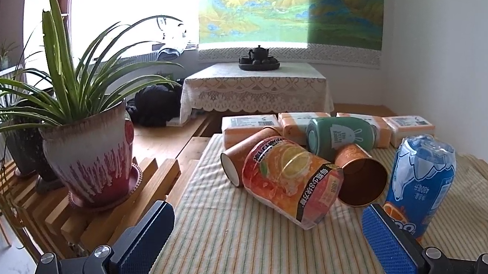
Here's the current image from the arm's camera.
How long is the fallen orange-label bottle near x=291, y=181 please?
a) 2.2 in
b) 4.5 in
b) 4.5 in
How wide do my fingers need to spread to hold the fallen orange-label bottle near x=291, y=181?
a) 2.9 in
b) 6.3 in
a) 2.9 in
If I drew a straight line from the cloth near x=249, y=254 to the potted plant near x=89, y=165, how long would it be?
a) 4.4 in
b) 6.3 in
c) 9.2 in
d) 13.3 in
c) 9.2 in
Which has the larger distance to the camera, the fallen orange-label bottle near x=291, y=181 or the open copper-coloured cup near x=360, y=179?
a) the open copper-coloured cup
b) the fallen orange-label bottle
a) the open copper-coloured cup
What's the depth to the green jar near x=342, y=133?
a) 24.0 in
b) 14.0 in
b) 14.0 in
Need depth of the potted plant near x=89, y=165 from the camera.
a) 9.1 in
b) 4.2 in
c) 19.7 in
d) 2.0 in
a) 9.1 in
